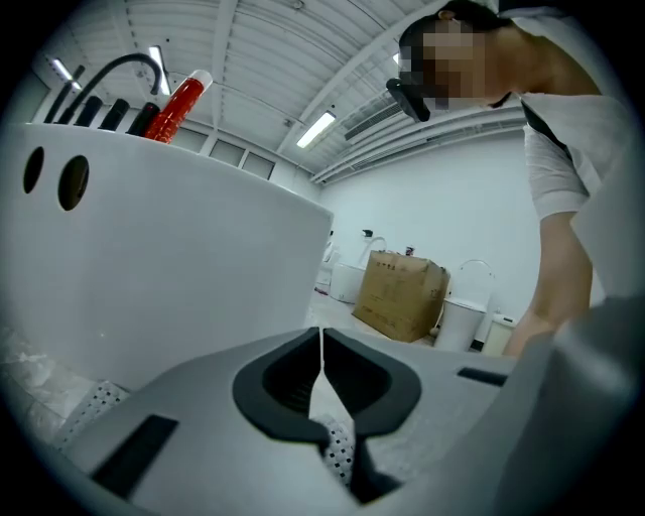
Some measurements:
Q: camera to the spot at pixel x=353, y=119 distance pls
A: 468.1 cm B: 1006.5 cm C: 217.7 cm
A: C
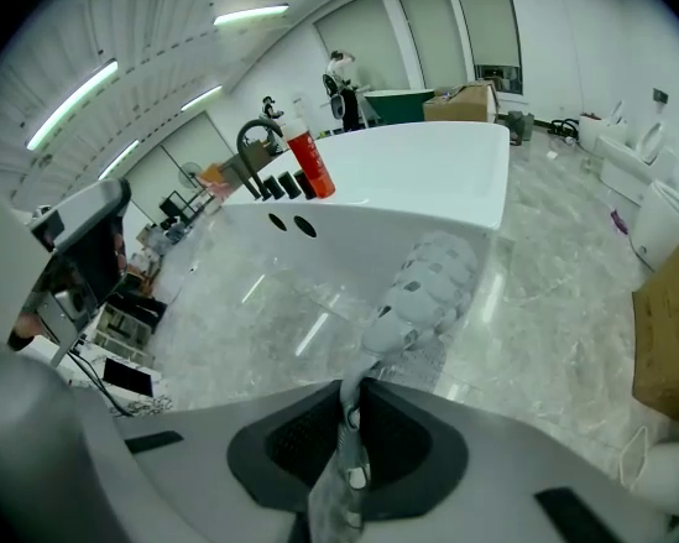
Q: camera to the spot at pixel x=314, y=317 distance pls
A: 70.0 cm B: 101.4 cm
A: B
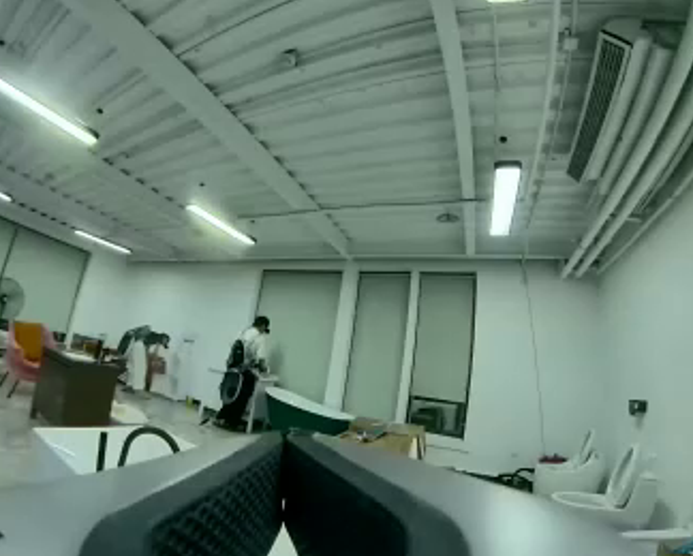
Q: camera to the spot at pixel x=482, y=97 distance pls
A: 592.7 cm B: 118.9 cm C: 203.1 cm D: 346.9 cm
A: C
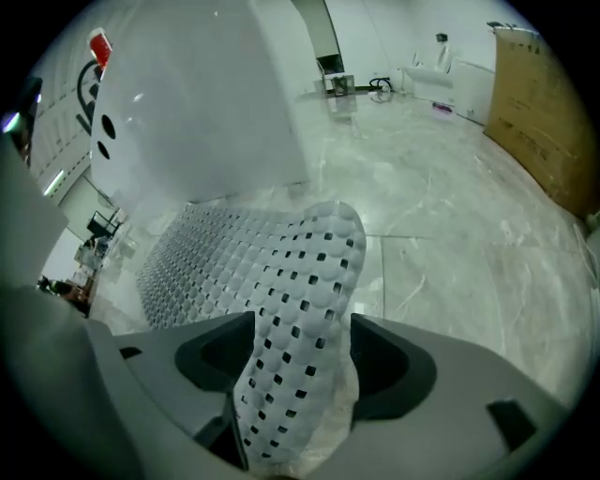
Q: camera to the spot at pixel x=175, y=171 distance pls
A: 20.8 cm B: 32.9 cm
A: B
